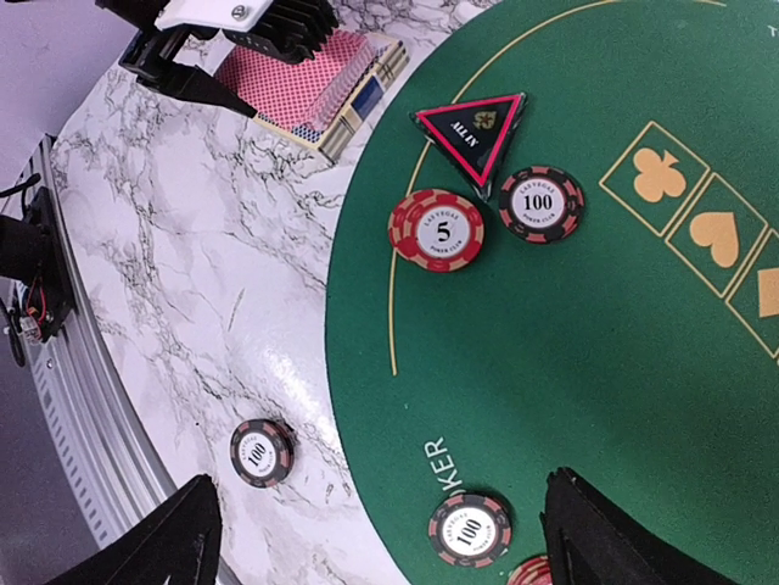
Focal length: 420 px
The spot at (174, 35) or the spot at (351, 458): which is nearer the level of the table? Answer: It's the spot at (351, 458).
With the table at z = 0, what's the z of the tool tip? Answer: The tips are 11.0 cm up.
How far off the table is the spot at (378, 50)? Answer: It's 2.0 cm up.
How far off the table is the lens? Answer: It's 20.7 cm up.
